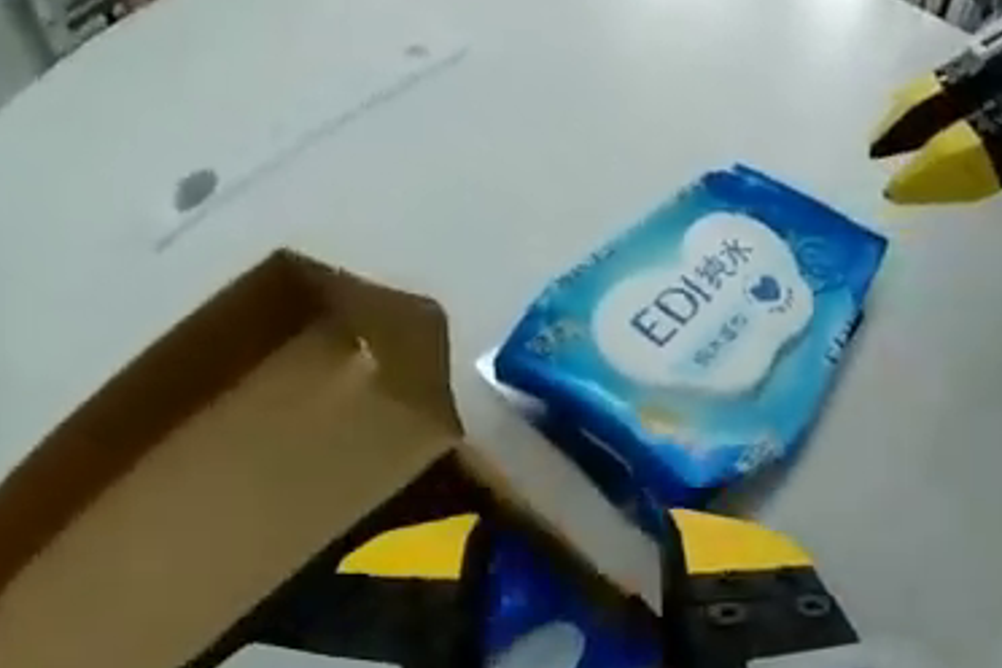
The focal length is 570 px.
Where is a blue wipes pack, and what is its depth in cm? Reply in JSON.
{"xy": [696, 321], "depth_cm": 23.4}
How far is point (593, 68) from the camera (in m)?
0.415
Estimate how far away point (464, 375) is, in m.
0.258
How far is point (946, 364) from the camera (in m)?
0.253
